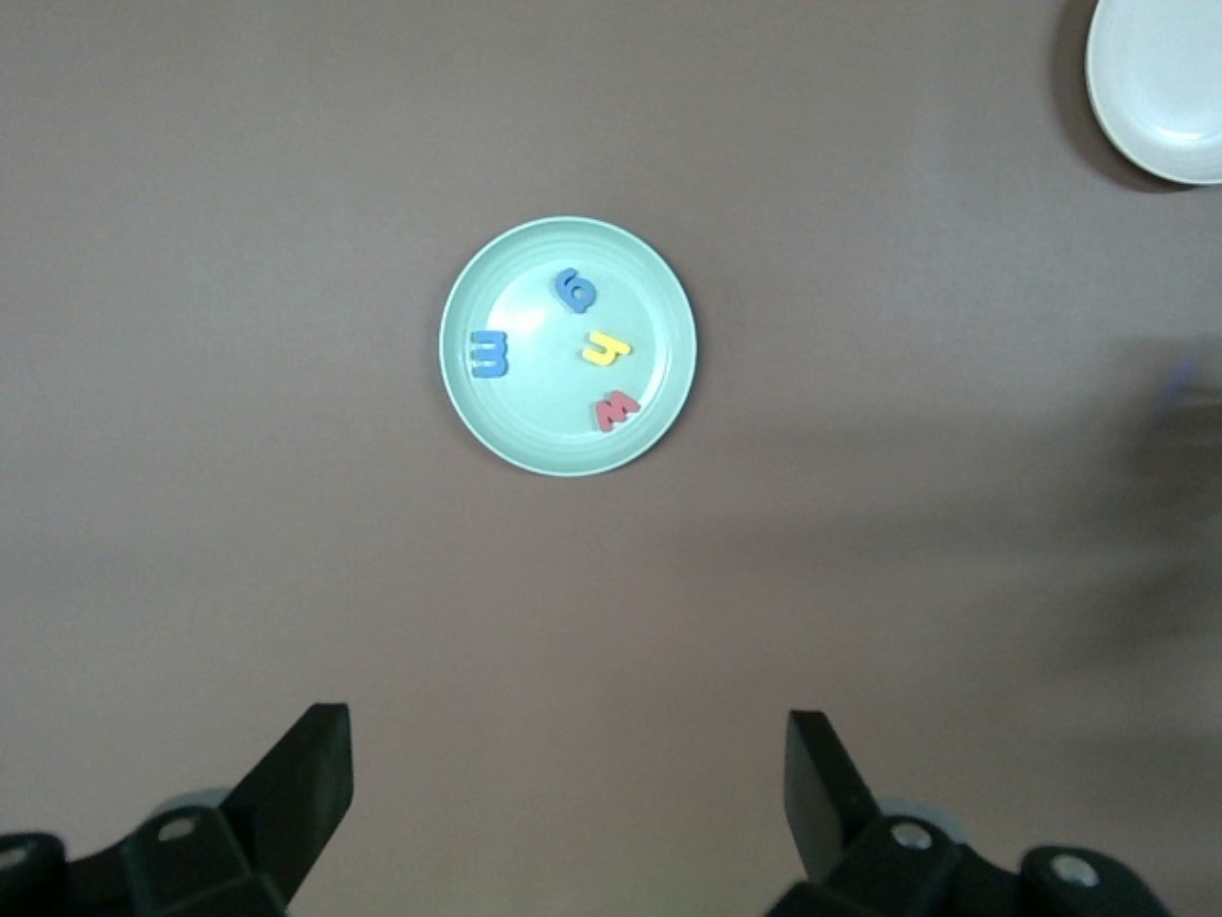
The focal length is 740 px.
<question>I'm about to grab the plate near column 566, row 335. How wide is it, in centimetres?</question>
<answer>Close to 19.9 cm.</answer>
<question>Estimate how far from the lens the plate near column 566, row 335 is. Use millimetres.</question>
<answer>The depth is 590 mm.</answer>
